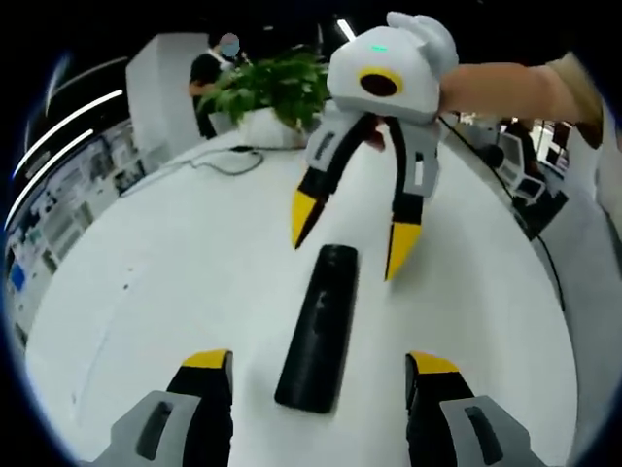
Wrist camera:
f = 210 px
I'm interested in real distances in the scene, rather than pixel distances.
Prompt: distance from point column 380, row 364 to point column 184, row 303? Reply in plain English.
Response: About 19.3 cm apart.

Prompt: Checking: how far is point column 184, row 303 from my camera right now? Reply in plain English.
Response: 17.3 cm from the camera.

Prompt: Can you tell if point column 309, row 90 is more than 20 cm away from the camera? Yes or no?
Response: yes

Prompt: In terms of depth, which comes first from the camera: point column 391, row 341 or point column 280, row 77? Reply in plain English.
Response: point column 391, row 341

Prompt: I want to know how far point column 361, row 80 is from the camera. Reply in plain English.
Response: I'd say 9.2 cm.

